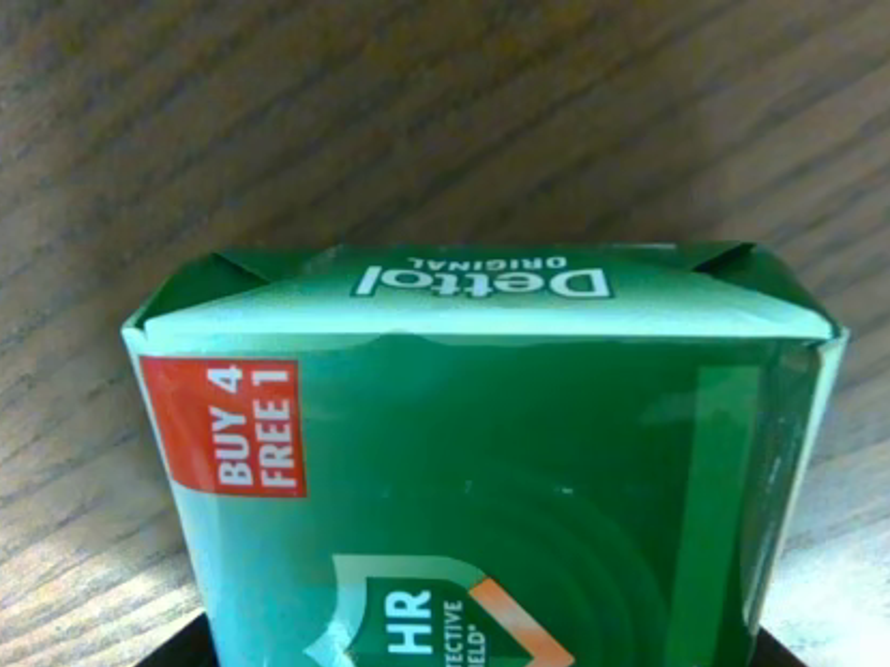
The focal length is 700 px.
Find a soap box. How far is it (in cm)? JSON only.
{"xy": [483, 430], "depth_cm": 5.4}
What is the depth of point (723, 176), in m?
0.072
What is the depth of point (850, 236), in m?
0.075
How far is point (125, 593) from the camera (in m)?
0.098
